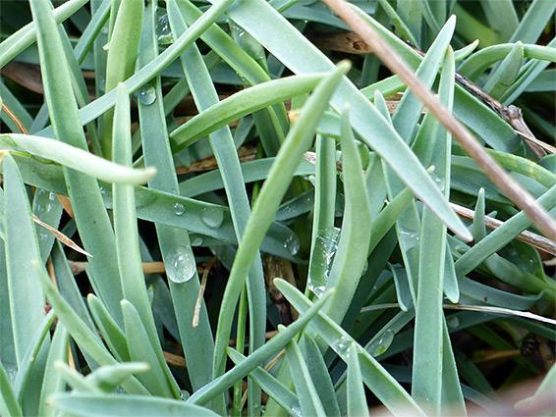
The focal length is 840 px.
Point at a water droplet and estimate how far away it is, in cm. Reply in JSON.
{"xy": [322, 259], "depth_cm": 13.2}
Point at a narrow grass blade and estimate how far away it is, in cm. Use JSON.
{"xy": [174, 233], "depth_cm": 14.0}
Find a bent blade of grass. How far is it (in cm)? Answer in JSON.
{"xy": [230, 181], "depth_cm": 13.8}
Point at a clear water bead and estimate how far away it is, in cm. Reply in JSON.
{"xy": [180, 265], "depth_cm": 13.6}
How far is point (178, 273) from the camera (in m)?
0.136
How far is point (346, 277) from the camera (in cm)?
12.1
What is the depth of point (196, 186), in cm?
15.7
